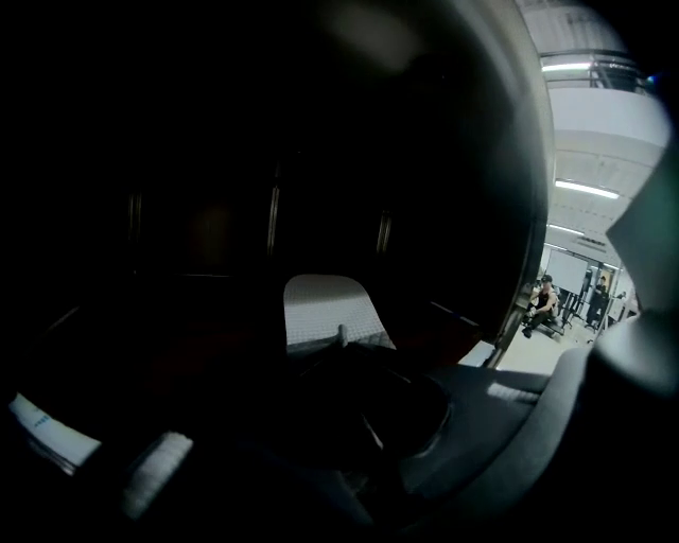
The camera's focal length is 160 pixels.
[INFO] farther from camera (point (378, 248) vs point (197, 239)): point (378, 248)
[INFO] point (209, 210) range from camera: 0.29 m
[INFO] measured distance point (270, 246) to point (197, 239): 0.17 m
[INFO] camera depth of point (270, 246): 0.37 m
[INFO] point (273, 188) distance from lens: 0.34 m
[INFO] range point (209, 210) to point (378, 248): 0.50 m
